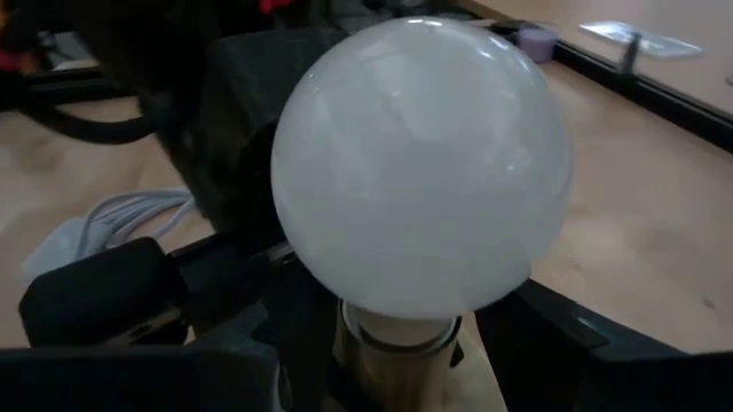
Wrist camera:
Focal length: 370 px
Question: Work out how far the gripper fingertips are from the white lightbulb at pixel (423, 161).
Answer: 0.052 m

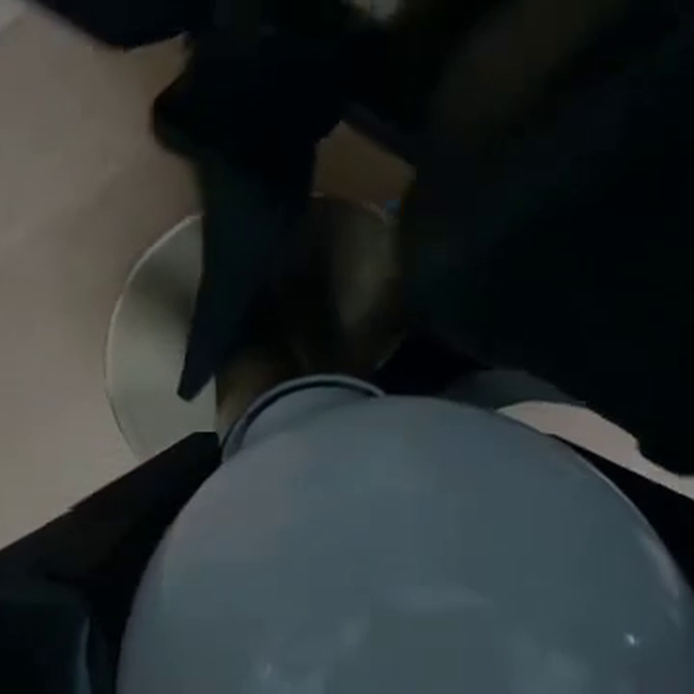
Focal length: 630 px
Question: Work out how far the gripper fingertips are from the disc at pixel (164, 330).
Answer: 0.097 m

